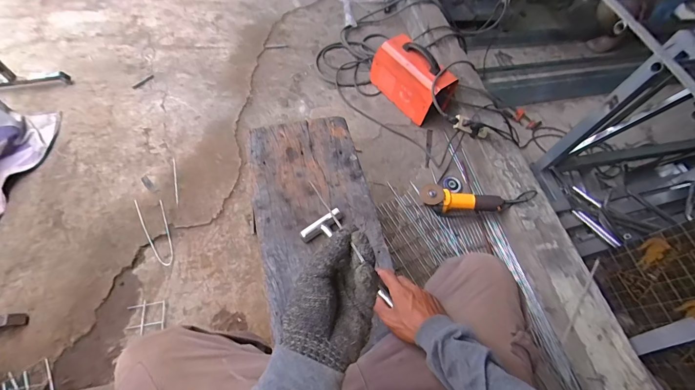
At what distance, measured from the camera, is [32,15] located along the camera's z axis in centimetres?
150.8

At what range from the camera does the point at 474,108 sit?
1.251 meters

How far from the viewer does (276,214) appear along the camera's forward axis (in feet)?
2.196

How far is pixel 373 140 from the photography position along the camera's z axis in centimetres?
129.2

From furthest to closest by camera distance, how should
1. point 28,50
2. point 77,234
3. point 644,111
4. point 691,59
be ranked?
point 28,50 > point 644,111 > point 77,234 > point 691,59

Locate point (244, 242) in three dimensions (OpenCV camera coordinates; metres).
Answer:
(-0.339, 0.155, 1.056)

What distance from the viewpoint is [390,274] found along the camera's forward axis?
54.8cm

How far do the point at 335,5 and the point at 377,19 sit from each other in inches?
9.07

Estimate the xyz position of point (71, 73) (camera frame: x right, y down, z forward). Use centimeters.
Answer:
(-115.3, -51.0, 134.6)

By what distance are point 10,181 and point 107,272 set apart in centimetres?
51.4

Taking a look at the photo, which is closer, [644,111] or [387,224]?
[387,224]

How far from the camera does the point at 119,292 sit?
0.953 metres

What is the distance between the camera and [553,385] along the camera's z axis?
89.8cm

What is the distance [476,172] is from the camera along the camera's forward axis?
1239 millimetres

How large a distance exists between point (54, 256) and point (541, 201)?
1582 mm

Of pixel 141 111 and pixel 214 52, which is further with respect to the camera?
pixel 214 52

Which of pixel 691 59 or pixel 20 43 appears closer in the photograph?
pixel 691 59

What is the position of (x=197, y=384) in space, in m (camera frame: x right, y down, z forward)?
(-0.200, 0.254, 0.429)

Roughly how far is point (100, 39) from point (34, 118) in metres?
0.504

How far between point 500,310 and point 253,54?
1452mm

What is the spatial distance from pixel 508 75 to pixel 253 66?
61.26 inches

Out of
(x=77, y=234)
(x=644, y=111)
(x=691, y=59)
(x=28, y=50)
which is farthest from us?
(x=28, y=50)

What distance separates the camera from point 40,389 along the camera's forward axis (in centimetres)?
80.0
